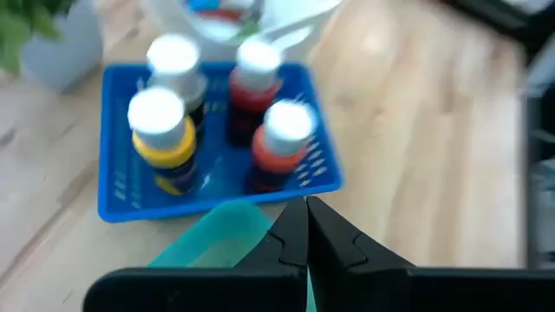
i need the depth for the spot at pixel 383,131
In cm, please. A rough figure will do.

29 centimeters.

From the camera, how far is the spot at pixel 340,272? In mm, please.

62 millimeters.

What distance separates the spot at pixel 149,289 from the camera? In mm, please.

35 millimeters.

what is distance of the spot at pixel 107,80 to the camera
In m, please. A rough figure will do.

0.18 meters.

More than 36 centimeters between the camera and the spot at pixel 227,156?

No.

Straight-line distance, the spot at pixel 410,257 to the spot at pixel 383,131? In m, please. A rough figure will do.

0.13 meters.

